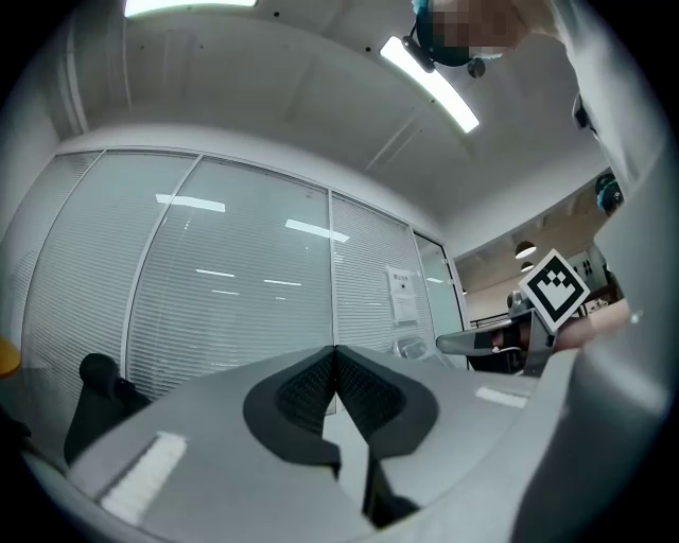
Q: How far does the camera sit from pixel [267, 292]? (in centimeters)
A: 80.5 centimeters
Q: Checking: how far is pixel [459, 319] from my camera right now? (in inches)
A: 73.2 inches
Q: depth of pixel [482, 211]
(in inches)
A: 75.9 inches
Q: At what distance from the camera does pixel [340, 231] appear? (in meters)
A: 1.225 meters
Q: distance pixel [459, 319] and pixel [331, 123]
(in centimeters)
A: 313.0 centimeters
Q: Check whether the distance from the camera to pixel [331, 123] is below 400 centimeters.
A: Yep
